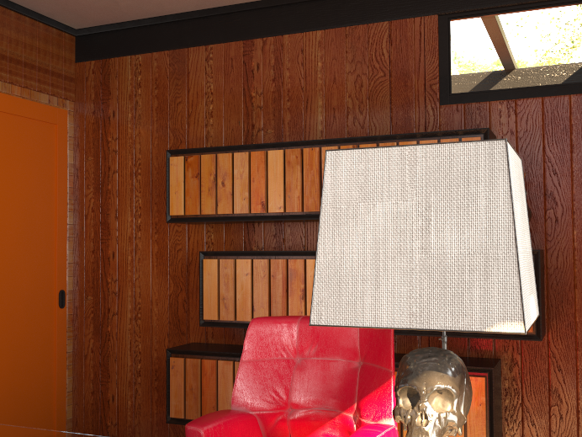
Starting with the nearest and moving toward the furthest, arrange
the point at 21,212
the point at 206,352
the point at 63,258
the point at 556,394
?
the point at 556,394 → the point at 206,352 → the point at 21,212 → the point at 63,258

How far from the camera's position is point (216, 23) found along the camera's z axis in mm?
4205

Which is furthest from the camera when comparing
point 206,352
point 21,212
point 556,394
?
point 21,212

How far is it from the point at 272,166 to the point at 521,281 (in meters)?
2.71

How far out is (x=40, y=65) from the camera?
167 inches

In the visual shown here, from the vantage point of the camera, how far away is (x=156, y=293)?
4290mm

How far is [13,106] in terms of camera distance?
4.04 metres

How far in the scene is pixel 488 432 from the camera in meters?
3.33

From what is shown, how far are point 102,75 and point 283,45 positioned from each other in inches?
46.6

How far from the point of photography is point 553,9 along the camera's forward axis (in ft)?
11.8

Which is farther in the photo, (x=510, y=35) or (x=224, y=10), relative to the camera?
(x=224, y=10)

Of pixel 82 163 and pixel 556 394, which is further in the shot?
pixel 82 163

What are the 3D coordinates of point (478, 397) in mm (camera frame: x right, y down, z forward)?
(819, 779, 3321)

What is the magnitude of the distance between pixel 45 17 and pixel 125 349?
2001 mm

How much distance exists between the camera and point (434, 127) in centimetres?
375

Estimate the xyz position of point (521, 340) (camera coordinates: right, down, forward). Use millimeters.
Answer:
(1078, 571, 3570)

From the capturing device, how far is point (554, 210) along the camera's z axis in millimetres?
3540

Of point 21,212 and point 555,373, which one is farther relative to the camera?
point 21,212

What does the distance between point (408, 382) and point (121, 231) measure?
11.1ft

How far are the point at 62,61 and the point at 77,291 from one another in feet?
4.59

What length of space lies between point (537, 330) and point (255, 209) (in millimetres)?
1417

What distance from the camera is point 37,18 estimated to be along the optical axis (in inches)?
165

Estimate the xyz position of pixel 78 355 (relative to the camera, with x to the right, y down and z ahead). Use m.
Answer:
(-1.29, 0.83, 4.47)
